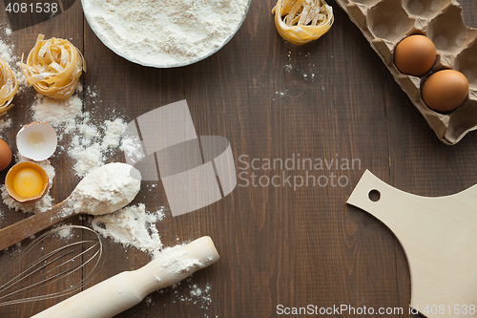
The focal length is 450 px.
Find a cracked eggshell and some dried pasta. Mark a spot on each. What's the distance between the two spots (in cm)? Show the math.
Cracked eggshell: pixel (36, 140), depth ≈ 46.3 cm
Dried pasta: pixel (53, 67), depth ≈ 44.8 cm
Gap in the image plane ≈ 7.7 cm
Depth gap = 46.3 - 44.8 = 1.5 cm
Total distance = sqrt(gap in the image plane^2 + depth gap^2) = sqrt(7.7^2 + 1.5^2) = 7.8 cm
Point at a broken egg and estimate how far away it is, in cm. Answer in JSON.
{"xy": [27, 182], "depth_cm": 45.3}
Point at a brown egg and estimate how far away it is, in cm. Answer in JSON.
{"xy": [445, 90], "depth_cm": 44.4}
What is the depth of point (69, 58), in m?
0.450
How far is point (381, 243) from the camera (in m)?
0.468
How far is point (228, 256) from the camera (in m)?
0.464
